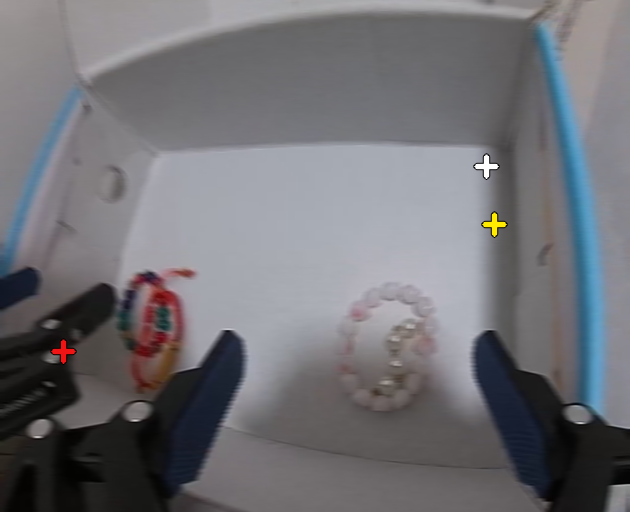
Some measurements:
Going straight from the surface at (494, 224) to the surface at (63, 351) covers twenty-five centimetres.
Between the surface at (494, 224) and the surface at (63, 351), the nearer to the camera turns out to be the surface at (63, 351).
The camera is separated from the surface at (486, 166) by twenty-four centimetres.
